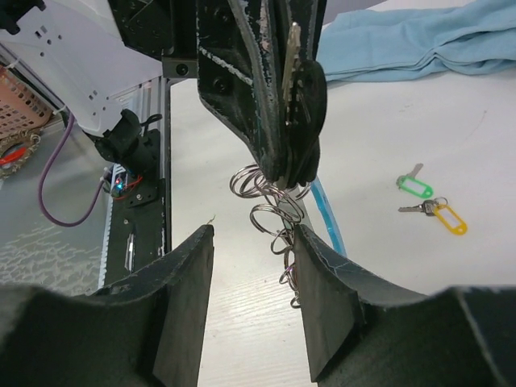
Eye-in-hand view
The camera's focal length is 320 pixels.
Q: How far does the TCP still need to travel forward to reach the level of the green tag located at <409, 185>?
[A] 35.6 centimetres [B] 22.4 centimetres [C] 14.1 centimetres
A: [B] 22.4 centimetres
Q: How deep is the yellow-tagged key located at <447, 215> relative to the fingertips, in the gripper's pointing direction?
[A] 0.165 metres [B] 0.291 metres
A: [A] 0.165 metres
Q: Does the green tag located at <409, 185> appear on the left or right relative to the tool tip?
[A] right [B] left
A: [A] right
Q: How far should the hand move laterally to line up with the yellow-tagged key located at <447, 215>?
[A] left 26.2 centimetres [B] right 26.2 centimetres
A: [B] right 26.2 centimetres
